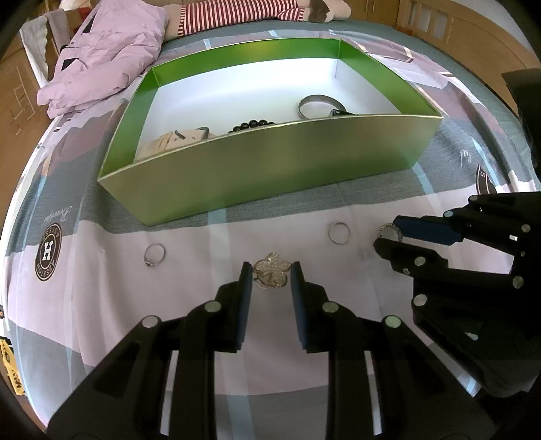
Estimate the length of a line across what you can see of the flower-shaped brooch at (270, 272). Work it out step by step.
True size ≈ 2.2 cm
Edge pixels: (267, 288), (275, 252)
Apparent size = √((275 − 267)² + (288 − 252)²) = 37 px
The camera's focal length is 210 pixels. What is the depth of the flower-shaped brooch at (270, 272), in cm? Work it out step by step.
Depth = focal length × true size ÷ apparent size = 210 × 2.2 ÷ 37 = 12.5 cm
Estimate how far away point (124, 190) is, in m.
0.114
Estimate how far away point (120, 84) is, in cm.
30.4
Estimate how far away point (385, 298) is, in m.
0.126
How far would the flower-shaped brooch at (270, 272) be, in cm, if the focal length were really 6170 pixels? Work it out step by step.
Depth = focal length × true size ÷ apparent size = 6170 × 2.2 ÷ 37 = 366.9 cm
